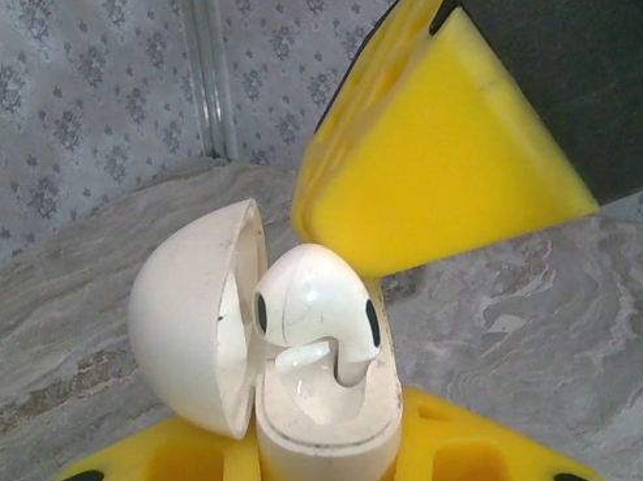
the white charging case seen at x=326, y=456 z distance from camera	62 millimeters.
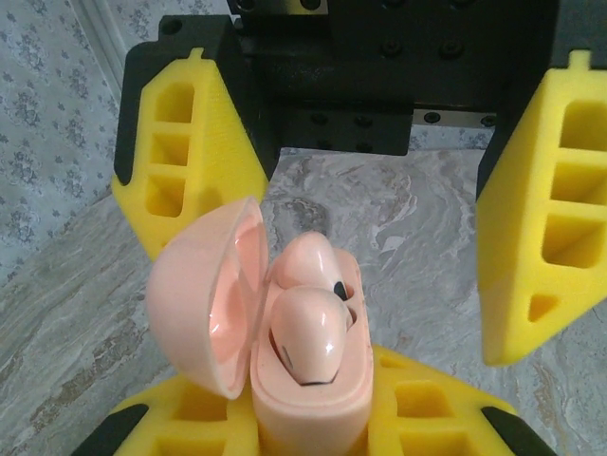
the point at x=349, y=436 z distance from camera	56 millimeters.
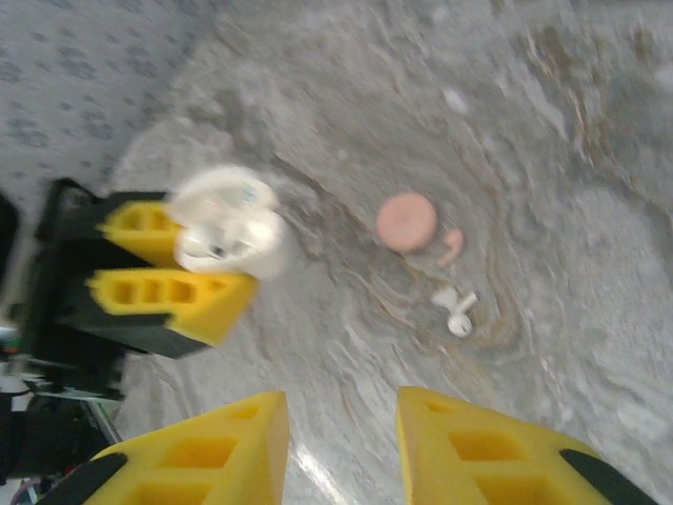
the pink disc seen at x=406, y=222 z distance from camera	322 millimeters.
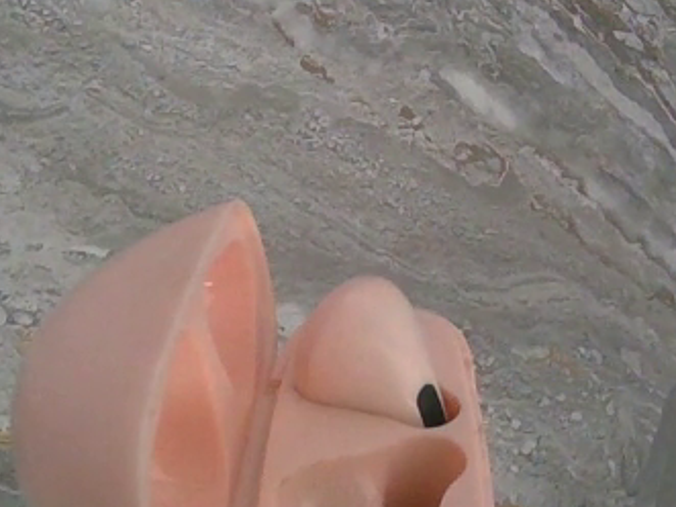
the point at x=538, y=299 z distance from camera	258 millimeters.
